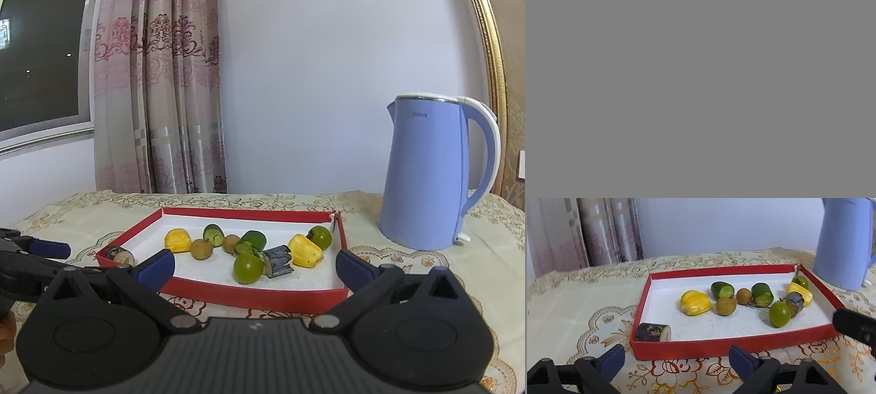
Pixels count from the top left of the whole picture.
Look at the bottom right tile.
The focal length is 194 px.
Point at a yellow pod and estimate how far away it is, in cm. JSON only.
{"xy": [694, 303], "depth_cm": 28.5}
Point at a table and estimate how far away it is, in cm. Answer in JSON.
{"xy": [549, 314], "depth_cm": 33.5}
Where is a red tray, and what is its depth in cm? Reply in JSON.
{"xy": [678, 350], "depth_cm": 21.5}
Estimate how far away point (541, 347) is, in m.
0.255
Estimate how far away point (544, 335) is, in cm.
28.1
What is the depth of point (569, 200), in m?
0.627
